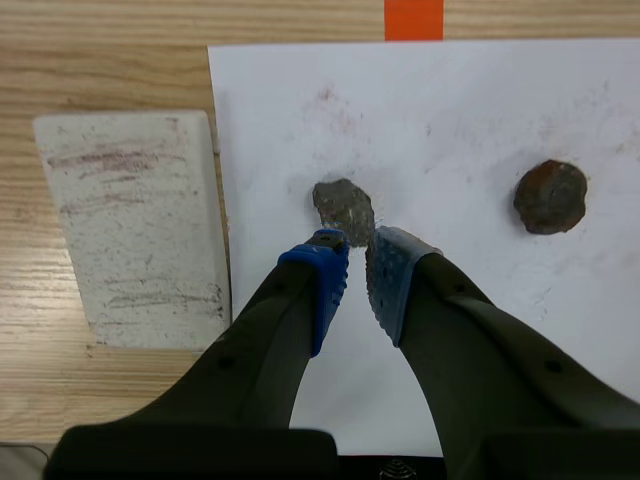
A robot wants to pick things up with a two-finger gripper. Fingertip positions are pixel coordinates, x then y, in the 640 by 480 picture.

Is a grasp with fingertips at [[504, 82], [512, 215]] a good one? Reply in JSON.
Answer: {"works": false, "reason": "slips"}

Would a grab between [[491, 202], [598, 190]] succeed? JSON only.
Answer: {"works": true}

